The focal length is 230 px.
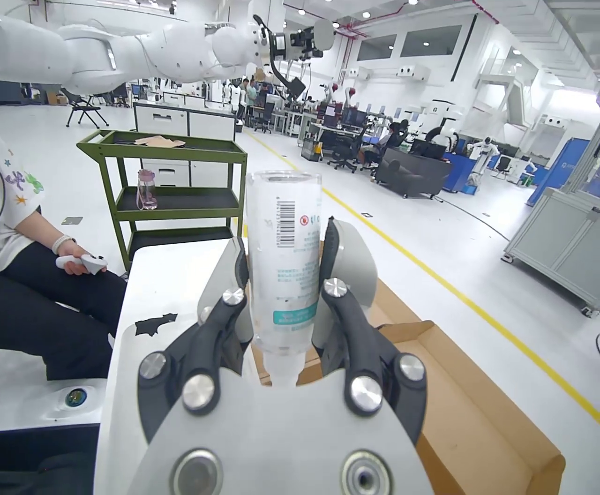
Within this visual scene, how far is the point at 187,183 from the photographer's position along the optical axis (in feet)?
6.15

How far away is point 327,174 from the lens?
3522 millimetres

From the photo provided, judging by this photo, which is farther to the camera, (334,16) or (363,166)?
(334,16)

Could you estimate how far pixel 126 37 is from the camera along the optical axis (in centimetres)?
42.8

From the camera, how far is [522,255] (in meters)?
1.78

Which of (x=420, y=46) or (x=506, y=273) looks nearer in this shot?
(x=506, y=273)

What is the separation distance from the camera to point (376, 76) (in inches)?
213.60

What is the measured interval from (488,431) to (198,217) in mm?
1296

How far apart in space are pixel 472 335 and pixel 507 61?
4.58m

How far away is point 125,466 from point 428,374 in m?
0.54

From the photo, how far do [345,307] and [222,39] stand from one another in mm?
630

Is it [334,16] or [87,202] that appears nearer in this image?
[87,202]

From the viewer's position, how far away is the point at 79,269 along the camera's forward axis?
1.961 ft

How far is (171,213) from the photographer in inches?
44.89

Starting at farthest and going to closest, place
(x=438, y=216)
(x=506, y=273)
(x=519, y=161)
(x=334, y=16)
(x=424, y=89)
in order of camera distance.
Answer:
(x=334, y=16), (x=424, y=89), (x=519, y=161), (x=438, y=216), (x=506, y=273)

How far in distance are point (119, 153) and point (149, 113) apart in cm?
70.6

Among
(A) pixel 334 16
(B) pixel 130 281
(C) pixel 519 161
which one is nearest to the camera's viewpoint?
(B) pixel 130 281

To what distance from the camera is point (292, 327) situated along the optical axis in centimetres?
11.3

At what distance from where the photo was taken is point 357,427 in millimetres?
50

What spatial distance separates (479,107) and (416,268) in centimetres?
388.3

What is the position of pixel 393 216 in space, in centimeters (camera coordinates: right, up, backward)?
(111.3, 21.4, -248.8)

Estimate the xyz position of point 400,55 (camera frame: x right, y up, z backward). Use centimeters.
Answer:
(242.6, 411.5, -485.9)

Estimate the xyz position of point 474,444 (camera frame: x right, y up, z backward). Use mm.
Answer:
(297, -344, -323)
